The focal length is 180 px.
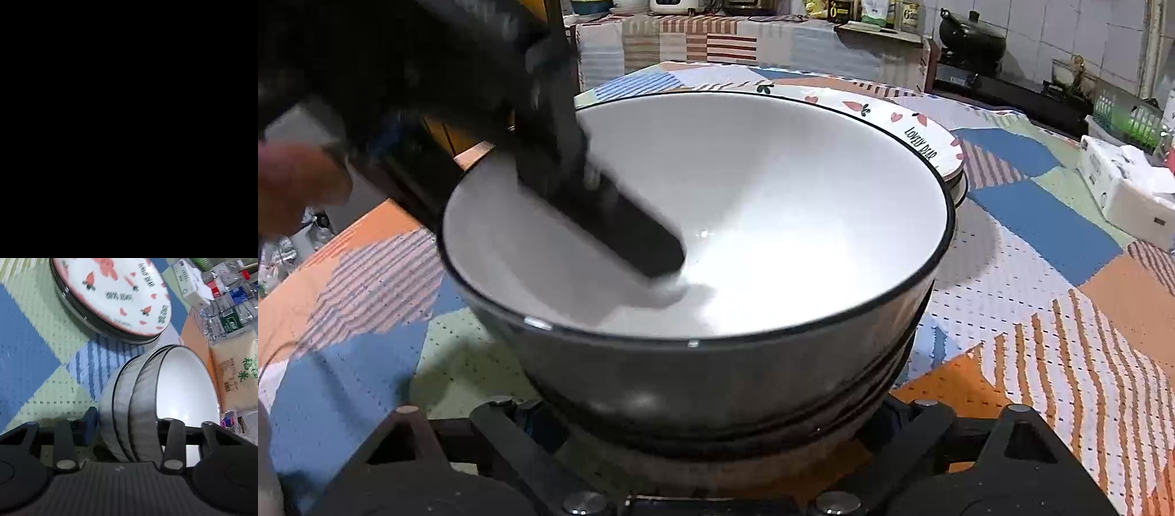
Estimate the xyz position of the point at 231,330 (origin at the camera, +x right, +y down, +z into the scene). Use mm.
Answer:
(284, -147, 431)

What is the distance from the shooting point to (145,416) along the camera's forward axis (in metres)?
0.120

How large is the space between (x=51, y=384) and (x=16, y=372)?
0.037 metres

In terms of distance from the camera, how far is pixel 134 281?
261 millimetres

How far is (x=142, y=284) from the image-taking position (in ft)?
0.880

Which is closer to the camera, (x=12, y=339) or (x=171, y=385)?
(x=12, y=339)

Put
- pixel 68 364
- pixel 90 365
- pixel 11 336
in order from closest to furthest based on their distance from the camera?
pixel 11 336
pixel 68 364
pixel 90 365

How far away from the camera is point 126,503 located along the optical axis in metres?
0.046

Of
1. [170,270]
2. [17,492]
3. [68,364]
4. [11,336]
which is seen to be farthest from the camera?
[170,270]

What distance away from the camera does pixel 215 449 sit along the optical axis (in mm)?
69

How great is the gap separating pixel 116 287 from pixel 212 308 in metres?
0.365

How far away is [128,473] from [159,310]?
0.251 m

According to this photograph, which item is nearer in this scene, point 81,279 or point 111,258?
point 81,279

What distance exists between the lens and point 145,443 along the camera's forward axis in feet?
0.396

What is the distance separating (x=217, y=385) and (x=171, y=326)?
211 mm

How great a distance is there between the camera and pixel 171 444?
8.0cm

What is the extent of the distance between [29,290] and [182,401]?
219 millimetres

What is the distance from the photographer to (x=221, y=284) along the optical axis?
44.0cm

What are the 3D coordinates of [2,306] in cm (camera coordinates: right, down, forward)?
(-12.6, -7.8, 13.8)

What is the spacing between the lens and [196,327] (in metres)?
0.447

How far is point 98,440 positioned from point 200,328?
42.7 centimetres

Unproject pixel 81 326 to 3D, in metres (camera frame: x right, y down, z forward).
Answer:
(-0.056, -0.071, 0.204)

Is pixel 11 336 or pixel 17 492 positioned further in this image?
pixel 11 336
